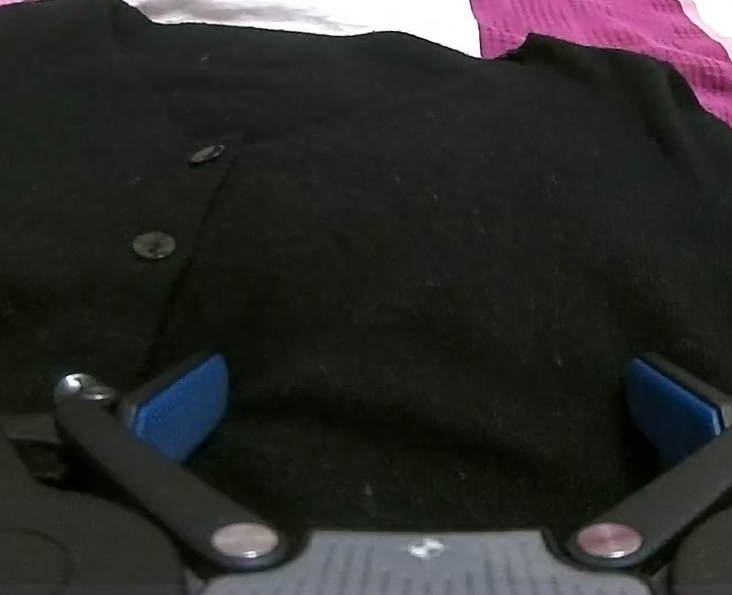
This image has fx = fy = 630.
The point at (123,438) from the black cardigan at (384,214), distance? 12.2cm
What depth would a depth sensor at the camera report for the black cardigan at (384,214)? 19.1cm
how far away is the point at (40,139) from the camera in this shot 22.0cm
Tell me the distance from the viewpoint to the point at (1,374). 13.6cm
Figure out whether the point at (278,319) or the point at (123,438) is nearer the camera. the point at (123,438)
